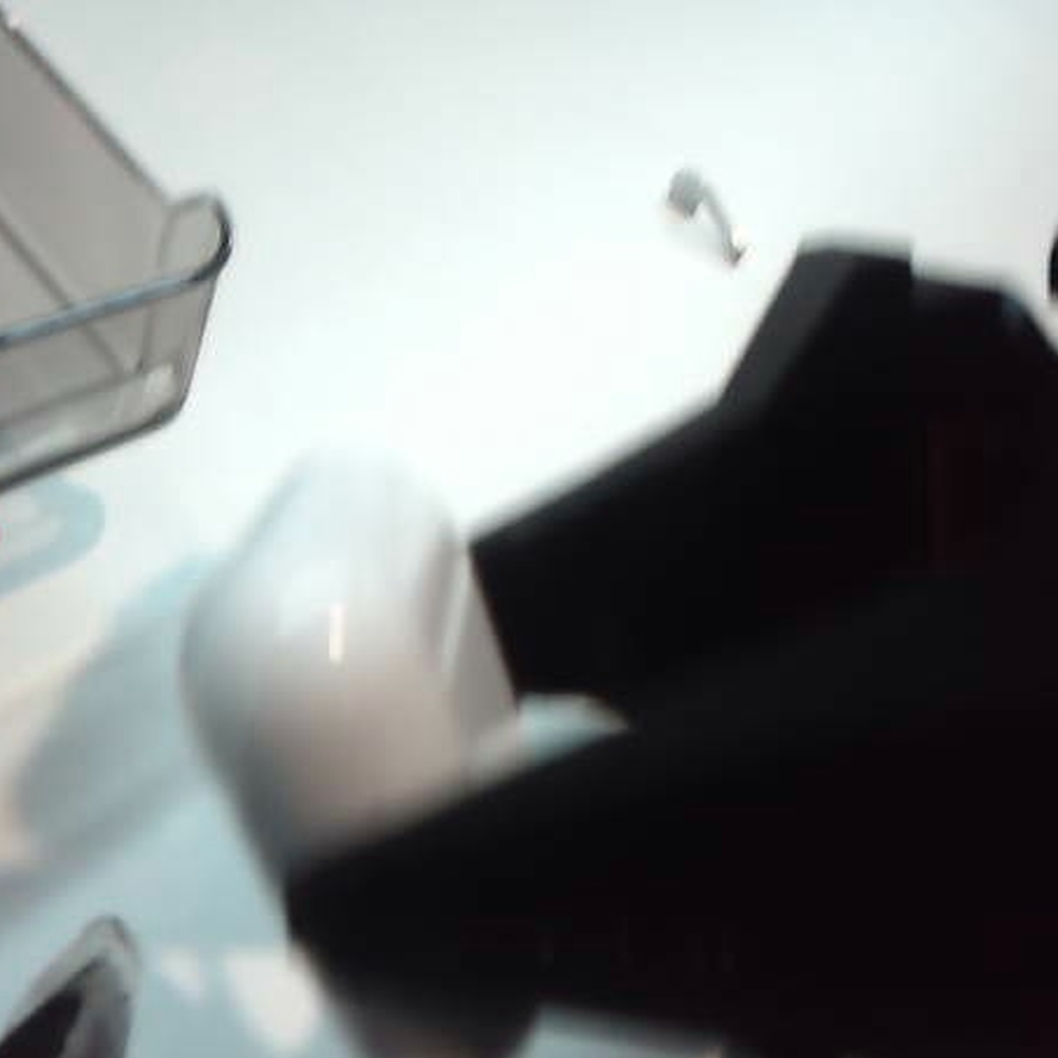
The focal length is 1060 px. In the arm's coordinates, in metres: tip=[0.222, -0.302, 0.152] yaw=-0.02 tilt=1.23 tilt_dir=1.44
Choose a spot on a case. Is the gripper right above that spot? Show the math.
Case: at (346, 678)
Where the gripper would land: (413, 988)
Offset right in the picture ≈ -0.014 m
Offset up in the picture ≈ 0.011 m
Picture right, in the arm's axes = (cos(yaw), sin(yaw)) = (cos(-0.02), sin(-0.02)) = (1.000, -0.020)
Picture up, in the arm's axes = (-sin(yaw), cos(yaw)) = (0.020, 1.000)
Move = offset right × picture right + offset up × picture up = -0.014 × (1.000, -0.020) + 0.011 × (0.020, 1.000) = (-0.014, 0.011) m
New position = tip + move = (0.222, -0.302) + (-0.014, 0.011) = (0.208, -0.291) m
Distance to move = √((-0.014)² + 0.011²) = 0.018 m
Lined up (within 0.02 m)? 0.018 < 0.02, so yes
